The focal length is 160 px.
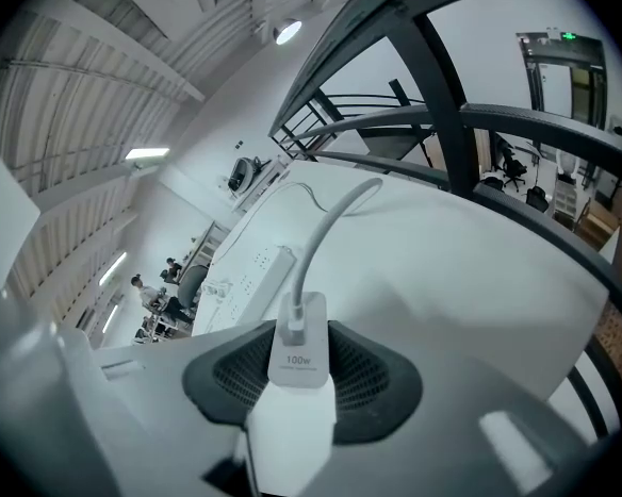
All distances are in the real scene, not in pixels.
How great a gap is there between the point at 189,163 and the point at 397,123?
418.7 cm

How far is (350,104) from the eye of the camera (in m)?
2.150

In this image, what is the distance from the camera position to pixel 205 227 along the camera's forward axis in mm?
3674

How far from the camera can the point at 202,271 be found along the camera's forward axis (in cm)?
128.5

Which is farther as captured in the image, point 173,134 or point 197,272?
point 173,134

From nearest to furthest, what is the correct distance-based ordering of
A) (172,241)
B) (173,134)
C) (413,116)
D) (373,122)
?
1. (413,116)
2. (373,122)
3. (173,134)
4. (172,241)

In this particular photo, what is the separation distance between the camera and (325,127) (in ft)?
1.962

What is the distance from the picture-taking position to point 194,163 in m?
2.834

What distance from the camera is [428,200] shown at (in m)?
0.127

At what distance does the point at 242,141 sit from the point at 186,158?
1.328 m

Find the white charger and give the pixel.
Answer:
(299,361)

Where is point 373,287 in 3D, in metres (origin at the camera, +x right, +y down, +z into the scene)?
(0.051, 0.033, 0.127)

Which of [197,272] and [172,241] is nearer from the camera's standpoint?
[197,272]

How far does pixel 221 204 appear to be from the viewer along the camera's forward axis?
3.431 metres

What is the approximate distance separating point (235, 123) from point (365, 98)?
2.751 m

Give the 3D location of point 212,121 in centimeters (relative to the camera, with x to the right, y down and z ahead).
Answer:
(-205.0, -265.2, 247.9)

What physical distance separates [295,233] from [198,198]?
4060 mm

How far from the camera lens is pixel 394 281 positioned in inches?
4.60
